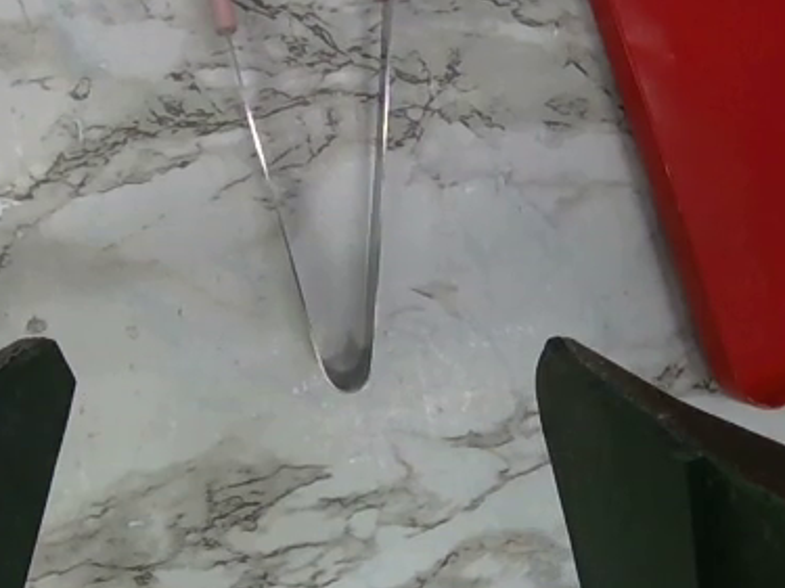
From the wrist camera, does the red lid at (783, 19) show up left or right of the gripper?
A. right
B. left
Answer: A. right
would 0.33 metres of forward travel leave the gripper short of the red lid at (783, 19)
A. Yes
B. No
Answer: B. No
